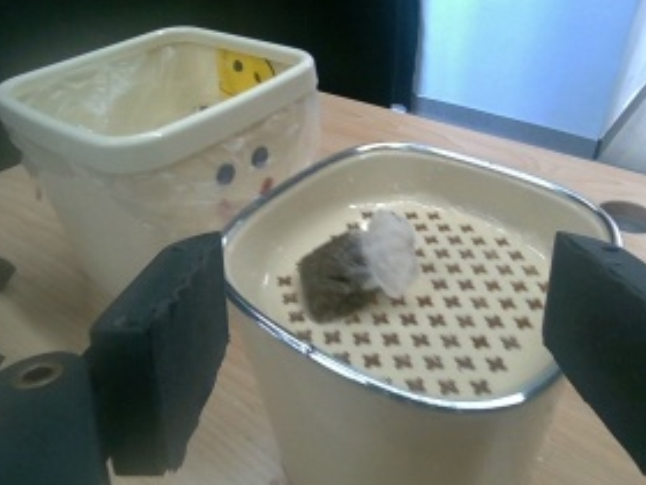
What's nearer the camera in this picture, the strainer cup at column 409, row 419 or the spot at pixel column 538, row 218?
That would be the strainer cup at column 409, row 419.
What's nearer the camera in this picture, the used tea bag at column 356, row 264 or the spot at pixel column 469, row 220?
That would be the used tea bag at column 356, row 264.
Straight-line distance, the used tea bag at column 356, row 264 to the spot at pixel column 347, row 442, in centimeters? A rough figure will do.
It comes to 7cm.
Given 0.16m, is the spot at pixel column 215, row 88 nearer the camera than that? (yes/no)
no
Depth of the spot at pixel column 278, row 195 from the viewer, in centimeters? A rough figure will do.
23cm from the camera.
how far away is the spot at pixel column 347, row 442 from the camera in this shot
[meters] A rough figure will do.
Around 0.17m.
